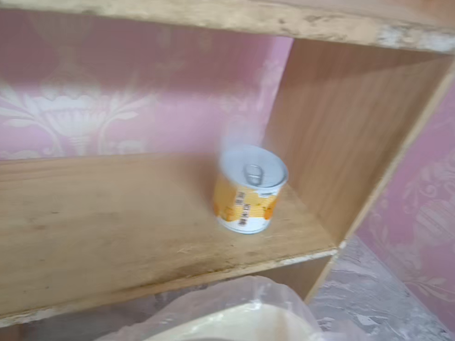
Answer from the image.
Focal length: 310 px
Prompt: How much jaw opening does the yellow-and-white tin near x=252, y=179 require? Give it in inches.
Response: The yellow-and-white tin near x=252, y=179: about 2.6 in.

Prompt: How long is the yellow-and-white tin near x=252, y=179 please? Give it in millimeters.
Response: It's about 92 mm long.

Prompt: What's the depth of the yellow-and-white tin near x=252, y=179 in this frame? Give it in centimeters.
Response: The yellow-and-white tin near x=252, y=179 sits about 31.6 cm away.

